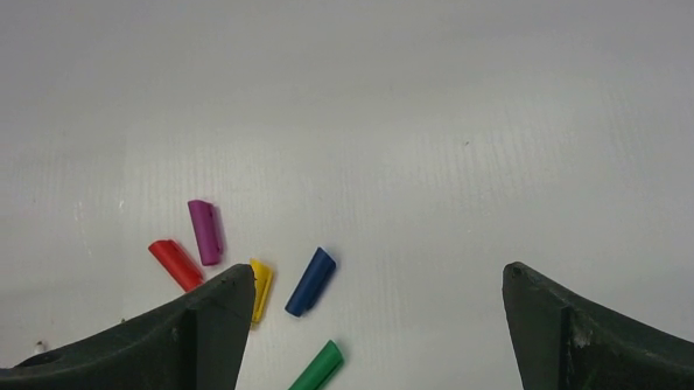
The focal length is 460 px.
If y grows downward from the top of the photo, does the yellow cap @ (265, 271) have a bigger y than the magenta cap @ (201, 209)?
yes
Suppose the left side of the image were blacked out. Would the magenta cap @ (201, 209) be hidden?
yes
Sliding the magenta cap @ (201, 209) straight sideways out of the frame, which way is the longer trip, left or right?
right
